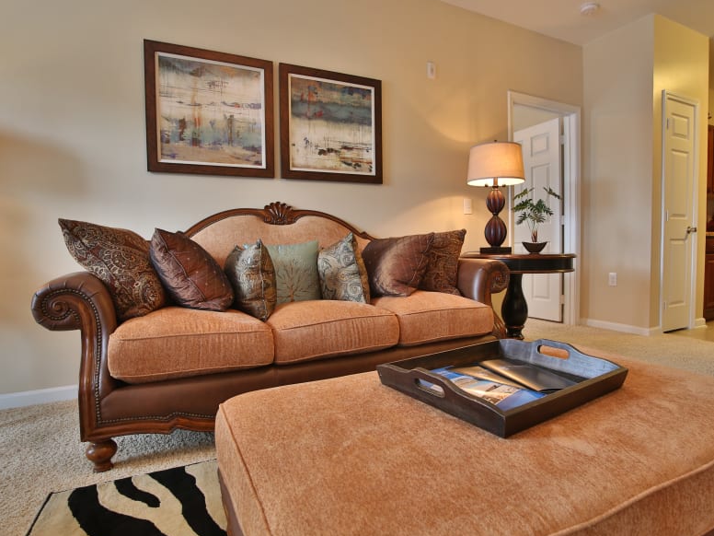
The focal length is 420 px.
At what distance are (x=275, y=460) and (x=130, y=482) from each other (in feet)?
3.34

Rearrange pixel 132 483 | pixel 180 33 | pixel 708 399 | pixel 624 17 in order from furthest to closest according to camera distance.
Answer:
pixel 624 17
pixel 180 33
pixel 132 483
pixel 708 399

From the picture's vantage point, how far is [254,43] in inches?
100

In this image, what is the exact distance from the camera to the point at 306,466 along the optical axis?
0.64 meters

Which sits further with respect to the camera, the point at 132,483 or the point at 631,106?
the point at 631,106

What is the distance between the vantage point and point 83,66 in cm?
222

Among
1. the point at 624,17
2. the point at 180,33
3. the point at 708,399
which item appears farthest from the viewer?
the point at 624,17

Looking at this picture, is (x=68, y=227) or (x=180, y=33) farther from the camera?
(x=180, y=33)

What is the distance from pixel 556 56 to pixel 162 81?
3.27 metres

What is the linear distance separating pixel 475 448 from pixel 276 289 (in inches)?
58.2

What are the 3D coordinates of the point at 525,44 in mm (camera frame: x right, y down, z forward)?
(1438, -1890, 3527)

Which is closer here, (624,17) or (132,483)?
(132,483)

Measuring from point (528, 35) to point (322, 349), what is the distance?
3359 mm

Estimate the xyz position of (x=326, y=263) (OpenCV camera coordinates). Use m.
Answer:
(-0.16, -0.02, 2.21)

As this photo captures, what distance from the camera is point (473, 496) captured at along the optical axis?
540 mm

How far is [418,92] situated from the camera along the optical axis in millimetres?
3047

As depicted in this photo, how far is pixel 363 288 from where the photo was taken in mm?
2105

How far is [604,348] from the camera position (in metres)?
3.04

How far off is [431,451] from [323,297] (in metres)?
1.57

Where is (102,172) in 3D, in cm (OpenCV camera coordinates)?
(-134, -50, 225)

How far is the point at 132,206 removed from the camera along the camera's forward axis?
2.31m

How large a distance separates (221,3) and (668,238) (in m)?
3.82

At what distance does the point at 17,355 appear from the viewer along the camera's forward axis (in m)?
2.14
